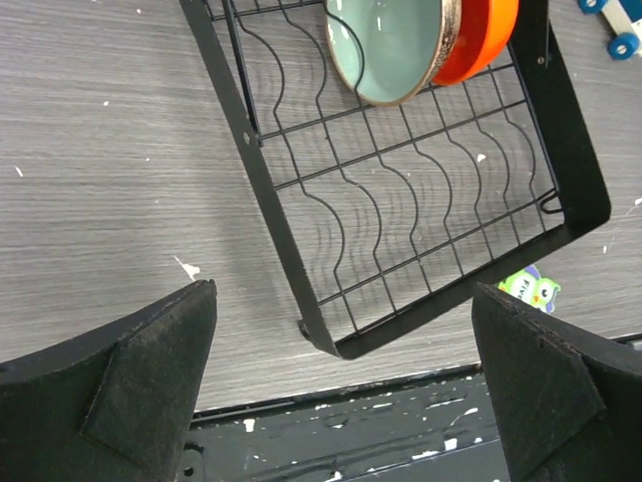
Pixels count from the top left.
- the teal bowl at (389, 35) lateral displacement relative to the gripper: 3.3 cm to the right
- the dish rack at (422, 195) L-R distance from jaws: 6.7 cm to the right
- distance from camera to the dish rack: 38.2 cm
